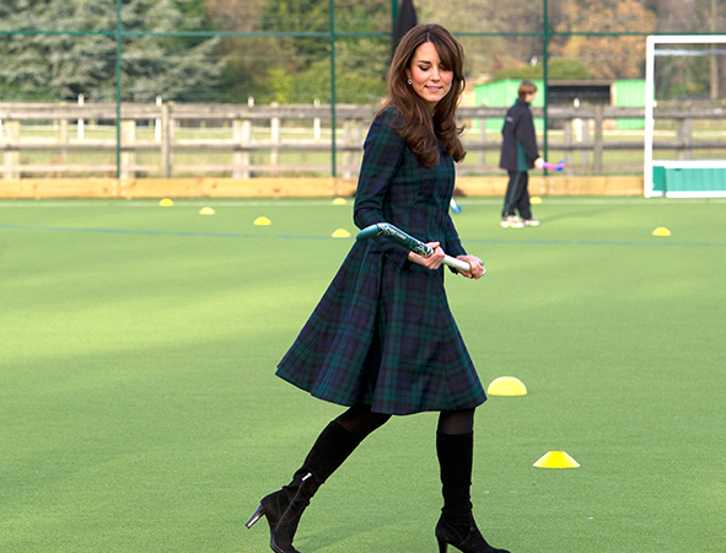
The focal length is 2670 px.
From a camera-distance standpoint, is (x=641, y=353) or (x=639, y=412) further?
(x=641, y=353)

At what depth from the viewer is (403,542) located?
29.3 ft

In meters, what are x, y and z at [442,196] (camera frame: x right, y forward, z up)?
(0.26, 8.64, 0.26)

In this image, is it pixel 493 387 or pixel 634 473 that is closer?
pixel 634 473

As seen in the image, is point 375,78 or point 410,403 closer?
point 410,403

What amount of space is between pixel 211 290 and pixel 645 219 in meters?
15.8

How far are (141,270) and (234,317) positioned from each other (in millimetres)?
6132

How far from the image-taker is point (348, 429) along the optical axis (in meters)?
8.55

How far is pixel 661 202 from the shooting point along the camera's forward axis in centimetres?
4396

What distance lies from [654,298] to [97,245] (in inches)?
410

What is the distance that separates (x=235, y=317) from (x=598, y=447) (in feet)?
25.8

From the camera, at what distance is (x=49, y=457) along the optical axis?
36.6 ft

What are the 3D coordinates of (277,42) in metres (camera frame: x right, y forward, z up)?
(-2.38, 73.95, 6.49)

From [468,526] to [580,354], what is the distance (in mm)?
7496

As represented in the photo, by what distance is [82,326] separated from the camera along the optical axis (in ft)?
60.1

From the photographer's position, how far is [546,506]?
382 inches

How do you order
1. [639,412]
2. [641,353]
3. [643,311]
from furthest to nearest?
[643,311]
[641,353]
[639,412]

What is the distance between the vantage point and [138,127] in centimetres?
5102

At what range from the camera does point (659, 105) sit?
57.4 metres

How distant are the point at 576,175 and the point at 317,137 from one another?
5254 mm

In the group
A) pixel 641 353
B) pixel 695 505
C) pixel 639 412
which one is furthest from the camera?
pixel 641 353

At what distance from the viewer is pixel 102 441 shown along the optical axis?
11697 mm

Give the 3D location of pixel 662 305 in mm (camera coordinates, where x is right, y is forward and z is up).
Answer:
(2275, 20243, -219)
